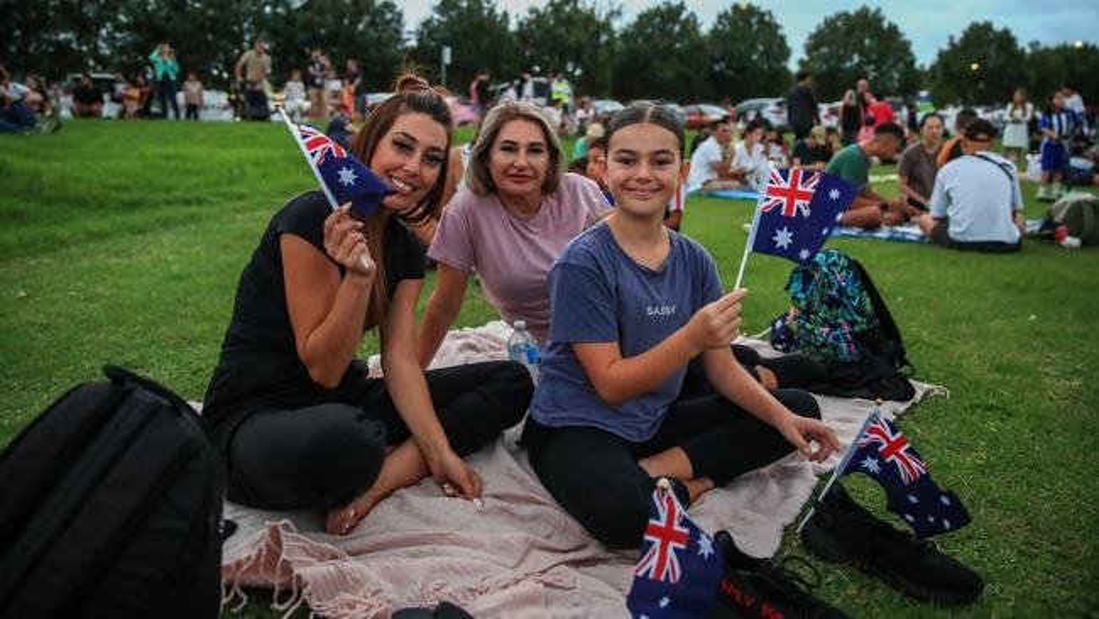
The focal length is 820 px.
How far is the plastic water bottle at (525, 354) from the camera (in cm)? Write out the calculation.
Edges: (517, 320), (534, 381)
True size ≈ 33.7 cm
Size in pixels = √((534 - 517)² + (381 - 320)²) = 63 px
Distance = focal length · true size / size in pixels = 820 · 33.7 / 63 = 438.6 cm
